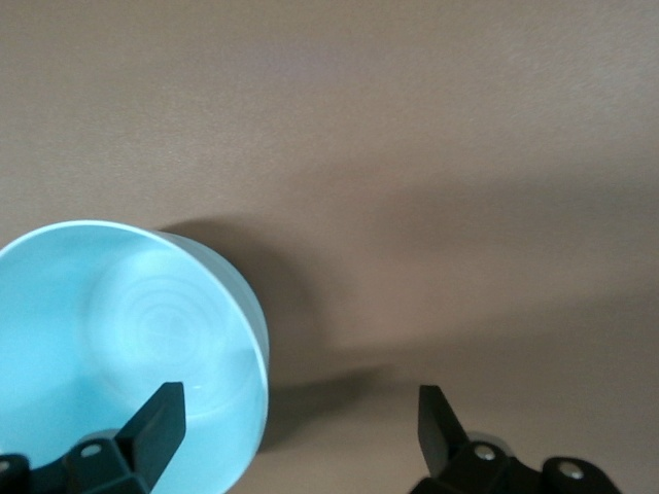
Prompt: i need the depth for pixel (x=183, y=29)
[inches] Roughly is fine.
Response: 6

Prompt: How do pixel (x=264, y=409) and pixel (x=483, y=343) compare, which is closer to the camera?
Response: pixel (x=264, y=409)

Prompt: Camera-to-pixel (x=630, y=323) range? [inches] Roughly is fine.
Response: 7

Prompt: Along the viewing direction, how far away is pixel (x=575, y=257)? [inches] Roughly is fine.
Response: 6

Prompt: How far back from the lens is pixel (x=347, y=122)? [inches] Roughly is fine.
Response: 6

